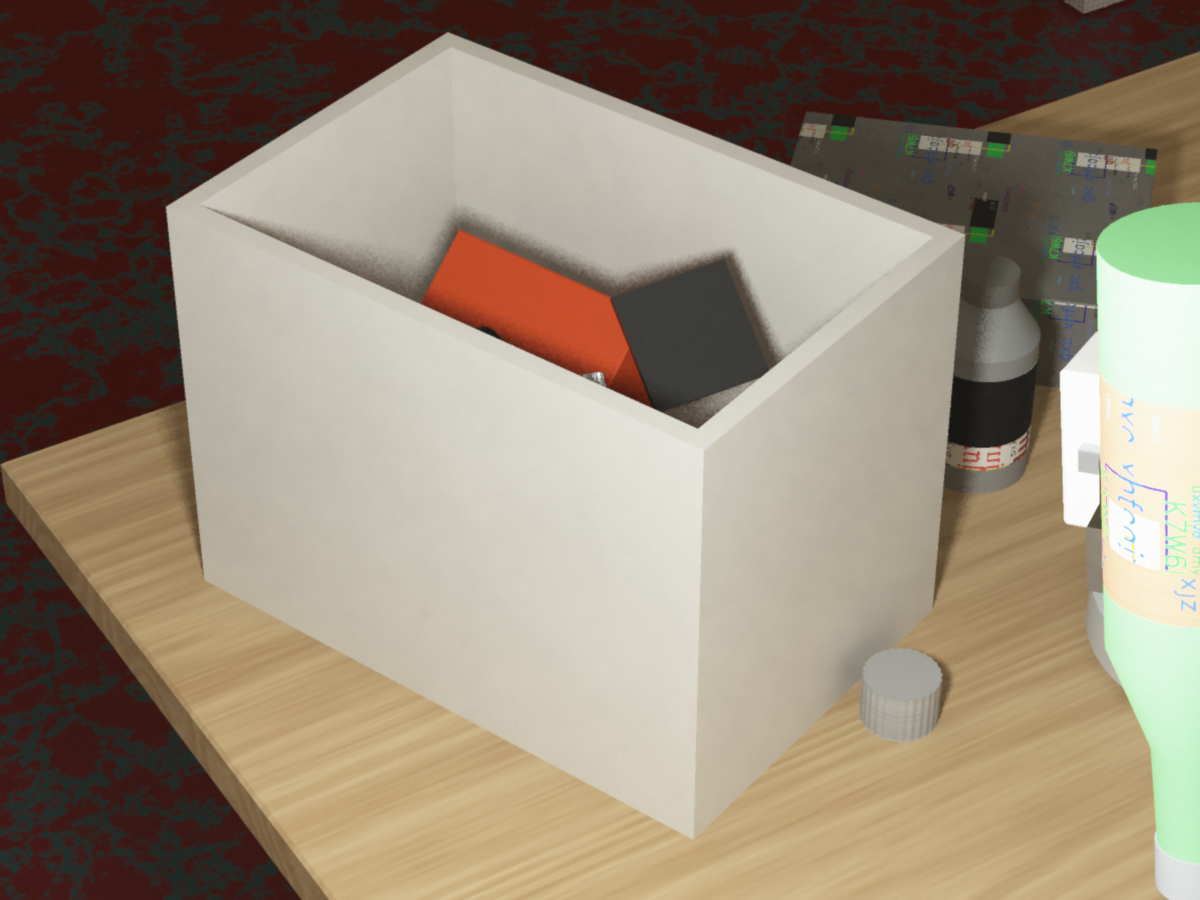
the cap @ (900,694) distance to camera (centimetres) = 140
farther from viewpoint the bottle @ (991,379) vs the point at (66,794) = point at (66,794)
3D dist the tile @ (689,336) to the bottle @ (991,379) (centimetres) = 22
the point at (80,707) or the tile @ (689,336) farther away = point at (80,707)
